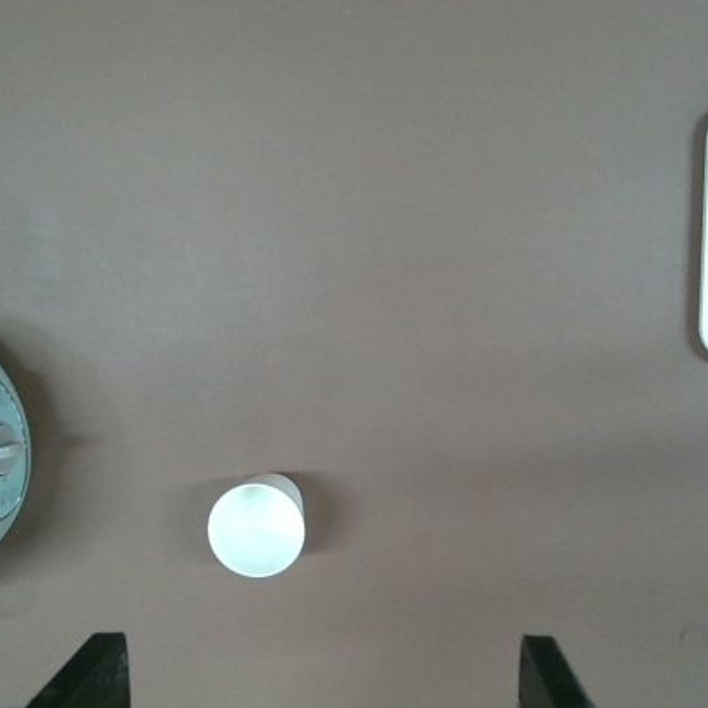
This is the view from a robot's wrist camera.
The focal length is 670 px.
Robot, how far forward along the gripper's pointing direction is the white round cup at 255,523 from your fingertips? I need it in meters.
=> 0.349 m
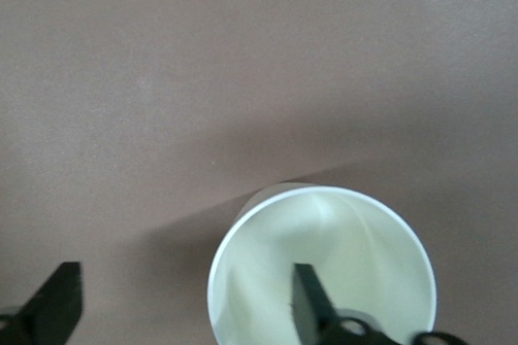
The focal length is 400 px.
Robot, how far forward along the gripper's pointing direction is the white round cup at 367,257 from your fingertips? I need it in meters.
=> 0.006 m
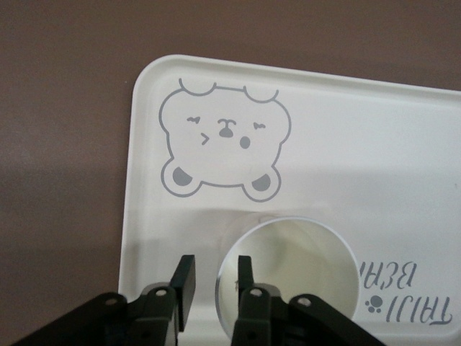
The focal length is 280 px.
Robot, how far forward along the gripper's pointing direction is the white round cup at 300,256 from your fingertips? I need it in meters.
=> 0.046 m
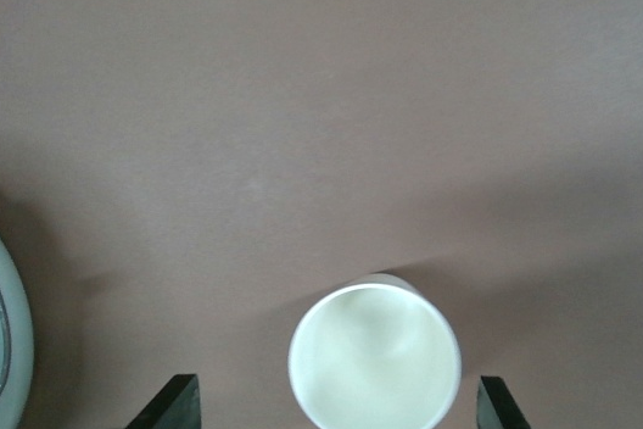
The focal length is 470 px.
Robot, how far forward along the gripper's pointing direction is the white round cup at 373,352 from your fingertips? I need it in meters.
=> 0.118 m
